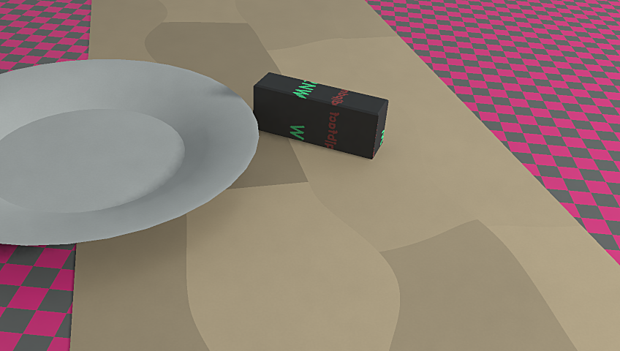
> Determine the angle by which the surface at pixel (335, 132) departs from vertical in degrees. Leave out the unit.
0
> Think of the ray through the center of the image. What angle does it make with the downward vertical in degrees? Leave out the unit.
56
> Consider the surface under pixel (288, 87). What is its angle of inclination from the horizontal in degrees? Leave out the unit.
0
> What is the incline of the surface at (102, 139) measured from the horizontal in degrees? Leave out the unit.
0
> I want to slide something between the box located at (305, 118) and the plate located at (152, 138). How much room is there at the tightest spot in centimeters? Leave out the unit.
0.4
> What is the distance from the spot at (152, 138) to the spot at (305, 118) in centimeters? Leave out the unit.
7.3
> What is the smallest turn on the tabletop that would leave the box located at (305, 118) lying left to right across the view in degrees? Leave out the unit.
22
